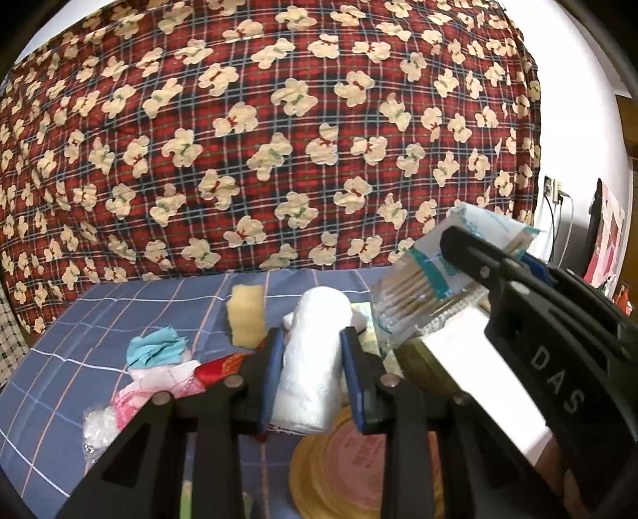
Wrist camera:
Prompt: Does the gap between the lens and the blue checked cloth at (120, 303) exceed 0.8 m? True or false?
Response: false

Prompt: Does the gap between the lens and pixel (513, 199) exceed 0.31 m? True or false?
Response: true

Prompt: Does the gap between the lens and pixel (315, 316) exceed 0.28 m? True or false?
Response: false

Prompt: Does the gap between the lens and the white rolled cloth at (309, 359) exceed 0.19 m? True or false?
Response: false

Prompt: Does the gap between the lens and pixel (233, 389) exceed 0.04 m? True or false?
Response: true

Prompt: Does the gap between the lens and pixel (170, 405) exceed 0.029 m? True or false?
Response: true

